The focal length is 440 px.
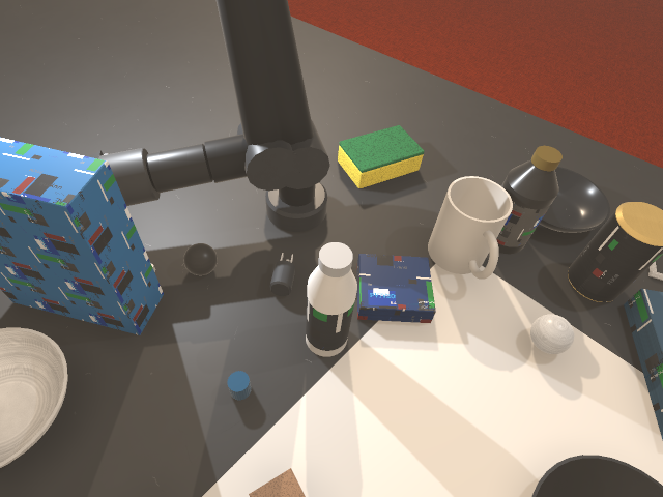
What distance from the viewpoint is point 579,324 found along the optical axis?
544 millimetres

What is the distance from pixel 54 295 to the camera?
46.9 centimetres

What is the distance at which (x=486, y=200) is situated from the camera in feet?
1.855

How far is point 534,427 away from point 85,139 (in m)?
0.737

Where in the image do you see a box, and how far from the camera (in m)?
(71, 239), 0.371 m

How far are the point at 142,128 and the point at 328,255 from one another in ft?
1.628

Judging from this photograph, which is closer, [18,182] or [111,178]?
[18,182]

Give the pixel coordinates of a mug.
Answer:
(468, 234)

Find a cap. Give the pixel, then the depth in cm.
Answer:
(239, 385), 44.5 cm

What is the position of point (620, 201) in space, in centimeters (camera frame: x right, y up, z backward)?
(44.8, 7.3, -68.9)

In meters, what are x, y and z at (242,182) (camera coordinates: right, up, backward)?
(-0.132, 0.098, -0.661)

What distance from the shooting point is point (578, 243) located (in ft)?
2.059

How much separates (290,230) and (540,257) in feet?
1.125

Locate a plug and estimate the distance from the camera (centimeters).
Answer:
(283, 276), 52.3 centimeters

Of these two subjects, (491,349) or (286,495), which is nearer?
(286,495)

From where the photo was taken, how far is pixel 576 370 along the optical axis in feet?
1.656

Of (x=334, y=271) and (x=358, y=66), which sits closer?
(x=334, y=271)

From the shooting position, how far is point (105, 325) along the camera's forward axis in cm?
49.9

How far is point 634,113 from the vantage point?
2.190 m

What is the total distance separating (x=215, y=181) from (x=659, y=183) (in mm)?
699

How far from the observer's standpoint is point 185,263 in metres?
0.530
